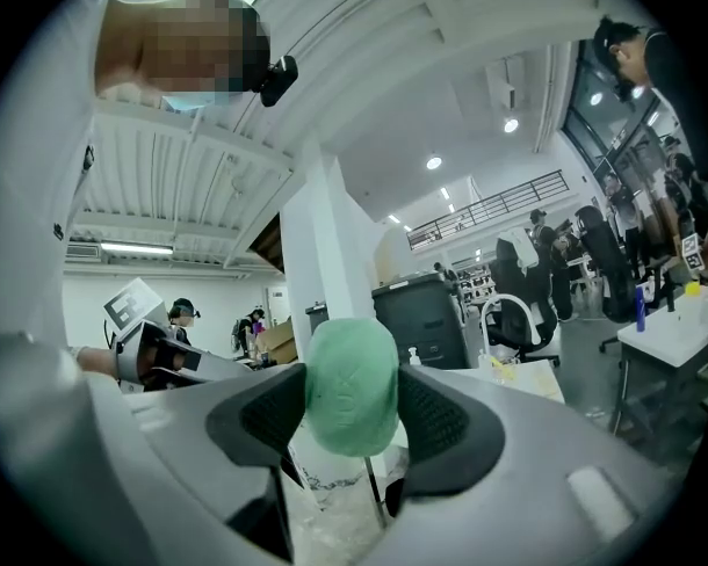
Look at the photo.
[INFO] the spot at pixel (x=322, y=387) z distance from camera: 0.10 meters
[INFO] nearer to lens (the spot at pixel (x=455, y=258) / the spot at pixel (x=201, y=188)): the spot at pixel (x=201, y=188)
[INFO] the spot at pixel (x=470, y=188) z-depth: 4.89 meters
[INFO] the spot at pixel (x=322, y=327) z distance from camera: 0.11 meters
